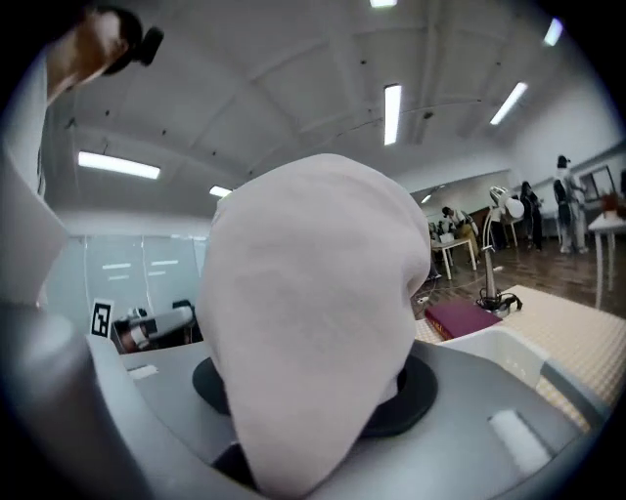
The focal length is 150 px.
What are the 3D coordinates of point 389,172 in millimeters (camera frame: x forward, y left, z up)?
(3101, -1845, 1910)

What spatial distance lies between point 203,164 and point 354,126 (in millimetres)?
3133

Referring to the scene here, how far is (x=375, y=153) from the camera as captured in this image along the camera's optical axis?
3.19 meters

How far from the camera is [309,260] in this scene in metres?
0.06

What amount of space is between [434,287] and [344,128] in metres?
3.65

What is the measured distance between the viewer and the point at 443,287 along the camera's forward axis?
6.950 ft

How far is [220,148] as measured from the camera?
7.279 ft

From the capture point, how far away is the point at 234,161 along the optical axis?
104.96 inches

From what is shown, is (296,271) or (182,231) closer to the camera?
(296,271)

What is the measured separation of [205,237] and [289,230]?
384.4 centimetres

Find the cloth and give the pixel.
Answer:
(314, 312)

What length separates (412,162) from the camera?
111.40 inches

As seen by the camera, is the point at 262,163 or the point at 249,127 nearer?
the point at 249,127

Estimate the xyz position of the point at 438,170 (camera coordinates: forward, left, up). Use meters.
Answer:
(2.570, -2.909, 1.880)

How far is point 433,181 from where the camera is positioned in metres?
2.66

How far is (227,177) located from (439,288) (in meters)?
4.92

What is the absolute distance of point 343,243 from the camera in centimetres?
6.1

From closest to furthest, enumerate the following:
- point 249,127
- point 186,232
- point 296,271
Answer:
point 296,271 → point 249,127 → point 186,232
